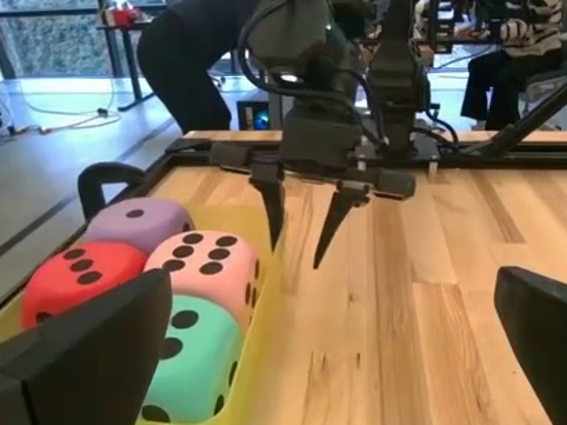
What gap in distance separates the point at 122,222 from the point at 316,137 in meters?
0.191

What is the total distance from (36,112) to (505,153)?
15.550 feet

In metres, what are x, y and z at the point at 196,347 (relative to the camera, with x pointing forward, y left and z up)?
(0.264, 0.050, -0.079)

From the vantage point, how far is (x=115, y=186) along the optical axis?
0.660m

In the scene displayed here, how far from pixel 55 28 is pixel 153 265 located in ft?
17.586

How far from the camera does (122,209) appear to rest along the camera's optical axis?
0.432 m

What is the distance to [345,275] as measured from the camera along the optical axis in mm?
450

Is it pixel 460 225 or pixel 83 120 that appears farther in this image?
pixel 83 120

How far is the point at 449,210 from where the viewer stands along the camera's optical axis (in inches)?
22.00

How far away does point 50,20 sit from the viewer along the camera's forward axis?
471.9cm

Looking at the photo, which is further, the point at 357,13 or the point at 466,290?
the point at 466,290

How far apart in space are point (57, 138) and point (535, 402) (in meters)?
4.159

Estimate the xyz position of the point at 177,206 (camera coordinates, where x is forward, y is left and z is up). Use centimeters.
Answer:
(43.5, 10.2, 0.6)

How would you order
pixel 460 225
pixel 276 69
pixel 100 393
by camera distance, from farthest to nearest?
pixel 460 225, pixel 276 69, pixel 100 393

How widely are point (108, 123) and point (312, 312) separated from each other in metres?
4.157

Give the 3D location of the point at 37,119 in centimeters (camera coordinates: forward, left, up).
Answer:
(423.6, 229.4, 87.2)

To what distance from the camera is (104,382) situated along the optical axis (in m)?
0.078

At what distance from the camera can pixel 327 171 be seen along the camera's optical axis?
38.3cm

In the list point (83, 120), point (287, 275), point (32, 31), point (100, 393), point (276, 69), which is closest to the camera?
point (100, 393)

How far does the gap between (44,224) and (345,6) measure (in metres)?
2.502

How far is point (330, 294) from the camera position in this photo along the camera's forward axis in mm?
425

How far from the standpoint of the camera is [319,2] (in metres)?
0.323

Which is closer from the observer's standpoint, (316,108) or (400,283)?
(316,108)
